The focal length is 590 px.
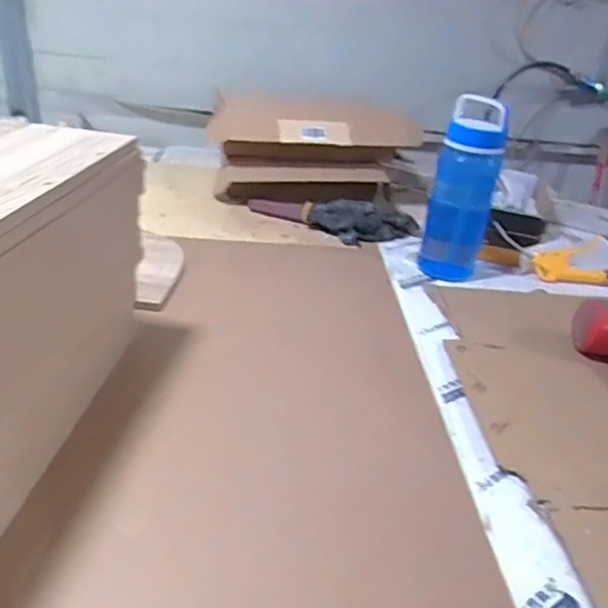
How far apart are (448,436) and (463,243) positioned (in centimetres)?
56.0

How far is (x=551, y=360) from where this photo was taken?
815 millimetres

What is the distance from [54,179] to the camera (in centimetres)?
47.8

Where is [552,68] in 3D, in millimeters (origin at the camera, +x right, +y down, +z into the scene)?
(702, -666, 1664)

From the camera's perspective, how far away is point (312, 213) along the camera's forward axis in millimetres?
1154

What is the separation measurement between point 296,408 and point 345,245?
49.5 cm

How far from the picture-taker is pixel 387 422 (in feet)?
2.180

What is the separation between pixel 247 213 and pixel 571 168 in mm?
1150

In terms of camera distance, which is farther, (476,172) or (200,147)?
(200,147)

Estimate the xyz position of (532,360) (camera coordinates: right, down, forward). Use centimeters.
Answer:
(31.3, 7.8, 80.7)

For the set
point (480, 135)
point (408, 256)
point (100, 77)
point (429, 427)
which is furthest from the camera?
point (100, 77)

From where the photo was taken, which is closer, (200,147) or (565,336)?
(565,336)

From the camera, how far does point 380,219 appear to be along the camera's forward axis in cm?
118.6

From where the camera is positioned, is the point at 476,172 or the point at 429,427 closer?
the point at 429,427

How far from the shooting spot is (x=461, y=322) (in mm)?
910

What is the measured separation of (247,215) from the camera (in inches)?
47.14

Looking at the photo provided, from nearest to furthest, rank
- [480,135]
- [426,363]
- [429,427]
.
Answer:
[429,427] < [426,363] < [480,135]

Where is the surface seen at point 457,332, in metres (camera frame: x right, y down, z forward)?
(0.227, 0.042, 0.868)

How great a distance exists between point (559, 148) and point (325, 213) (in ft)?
3.202

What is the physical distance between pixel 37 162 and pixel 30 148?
0.158 ft

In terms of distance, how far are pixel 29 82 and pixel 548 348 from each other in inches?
56.10

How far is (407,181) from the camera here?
1.543 m

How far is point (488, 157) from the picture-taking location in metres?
0.952
